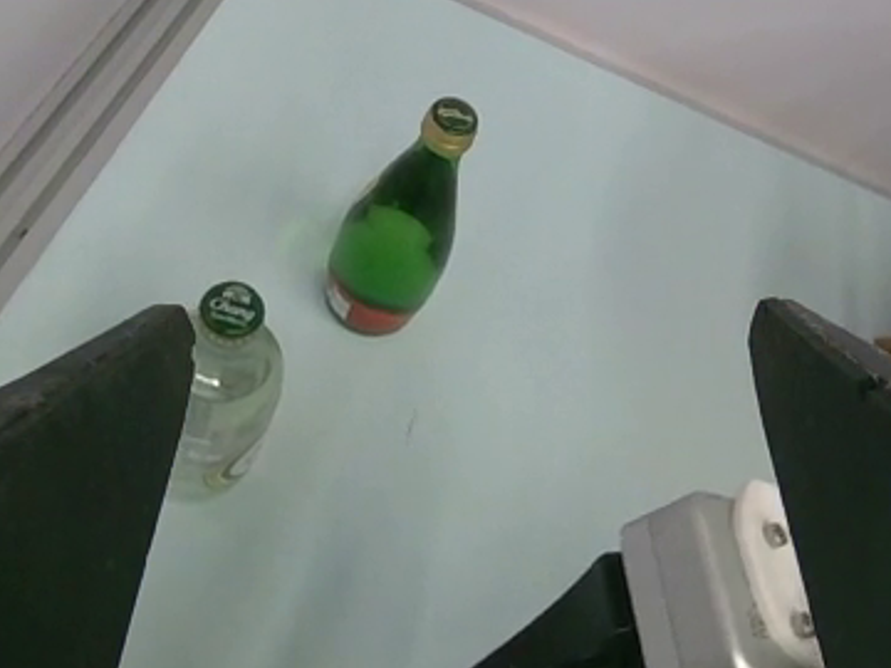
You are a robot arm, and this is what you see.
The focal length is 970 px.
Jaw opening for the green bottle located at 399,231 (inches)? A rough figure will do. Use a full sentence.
The green bottle located at 399,231 has a width of 2 inches.
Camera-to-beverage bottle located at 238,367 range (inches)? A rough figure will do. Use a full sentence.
The beverage bottle located at 238,367 sits 17 inches from the camera.
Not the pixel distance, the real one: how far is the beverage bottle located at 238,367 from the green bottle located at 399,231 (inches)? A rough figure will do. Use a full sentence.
The Euclidean distance from the beverage bottle located at 238,367 to the green bottle located at 399,231 measures 5 inches.
